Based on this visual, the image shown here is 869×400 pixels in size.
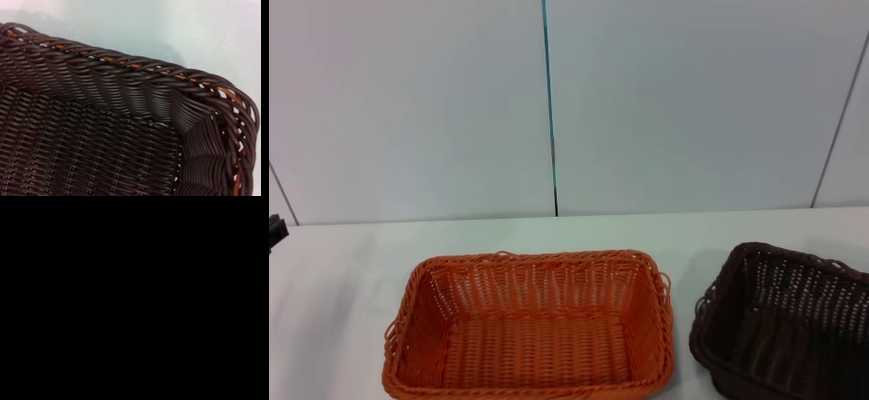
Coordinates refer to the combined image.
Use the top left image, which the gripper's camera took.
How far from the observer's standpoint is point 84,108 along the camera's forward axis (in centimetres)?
25.7
